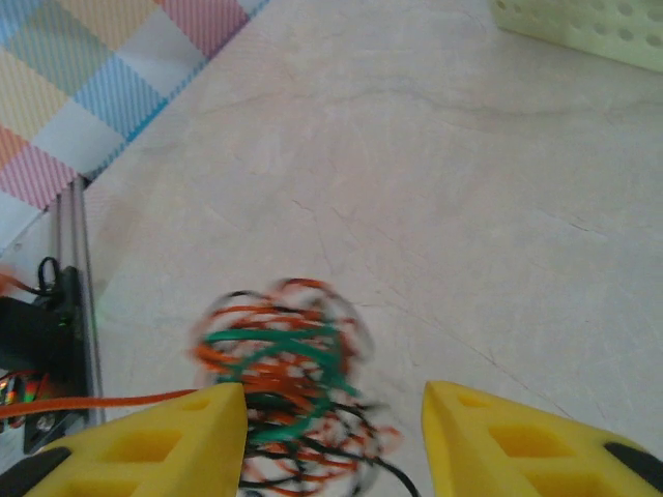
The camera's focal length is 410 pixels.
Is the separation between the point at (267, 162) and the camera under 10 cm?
nope

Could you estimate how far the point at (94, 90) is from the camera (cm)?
56.1 cm

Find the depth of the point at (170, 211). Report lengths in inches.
16.5 in

